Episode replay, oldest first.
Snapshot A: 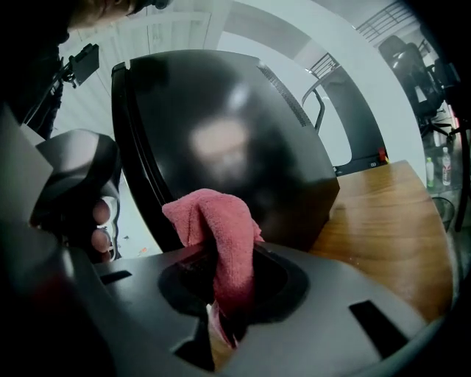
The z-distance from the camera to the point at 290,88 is 1.381 metres.
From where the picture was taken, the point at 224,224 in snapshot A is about 0.081 metres away.
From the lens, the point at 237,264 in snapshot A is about 0.074 metres away.
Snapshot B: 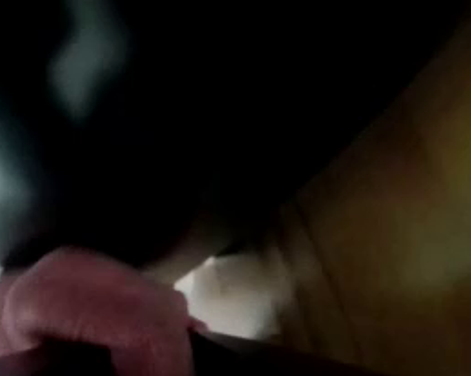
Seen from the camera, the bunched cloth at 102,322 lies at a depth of 0.081 metres.
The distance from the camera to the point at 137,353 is 0.081 metres.
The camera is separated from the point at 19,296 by 0.075 metres.
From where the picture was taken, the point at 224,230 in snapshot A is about 0.079 metres away.
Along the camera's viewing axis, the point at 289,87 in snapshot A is 1.366 metres out.
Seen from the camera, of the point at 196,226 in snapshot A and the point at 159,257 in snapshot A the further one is the point at 196,226 in snapshot A.
